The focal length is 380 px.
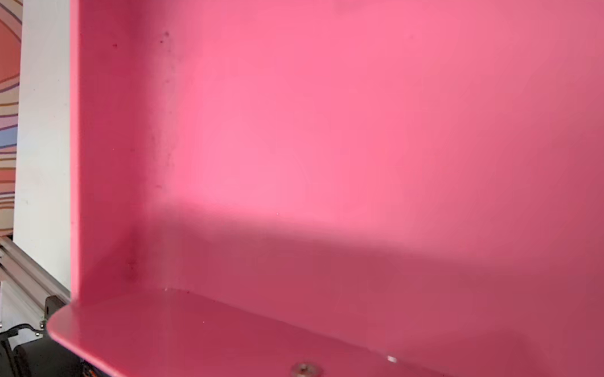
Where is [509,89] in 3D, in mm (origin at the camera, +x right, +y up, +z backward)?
(45, 20, -81)

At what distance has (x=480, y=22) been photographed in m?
0.082

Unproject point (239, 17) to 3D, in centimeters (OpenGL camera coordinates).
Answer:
(-1.9, 4.9, -11.7)

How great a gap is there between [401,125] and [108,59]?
95 mm

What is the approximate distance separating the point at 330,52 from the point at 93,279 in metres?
0.107

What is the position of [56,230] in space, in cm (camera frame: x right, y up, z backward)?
(-32.7, -5.1, -52.4)

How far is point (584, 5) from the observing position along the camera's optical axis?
71 mm

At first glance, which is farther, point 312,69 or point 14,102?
point 14,102

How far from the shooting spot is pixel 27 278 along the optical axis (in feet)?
1.914

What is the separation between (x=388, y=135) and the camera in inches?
3.84

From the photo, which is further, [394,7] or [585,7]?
[394,7]

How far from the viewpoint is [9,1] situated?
0.596 meters

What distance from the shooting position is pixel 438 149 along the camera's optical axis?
0.300 ft

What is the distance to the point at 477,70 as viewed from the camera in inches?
3.30

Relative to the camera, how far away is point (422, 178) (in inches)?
3.74

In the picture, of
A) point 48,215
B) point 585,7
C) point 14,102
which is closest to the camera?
point 585,7

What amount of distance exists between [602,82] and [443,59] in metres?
0.031

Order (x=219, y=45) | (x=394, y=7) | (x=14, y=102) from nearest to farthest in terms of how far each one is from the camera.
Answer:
1. (x=394, y=7)
2. (x=219, y=45)
3. (x=14, y=102)

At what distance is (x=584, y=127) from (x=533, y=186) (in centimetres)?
1.5

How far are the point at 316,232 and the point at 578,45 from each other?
0.245 feet

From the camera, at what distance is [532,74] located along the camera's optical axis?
3.06 inches

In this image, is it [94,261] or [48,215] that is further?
[48,215]
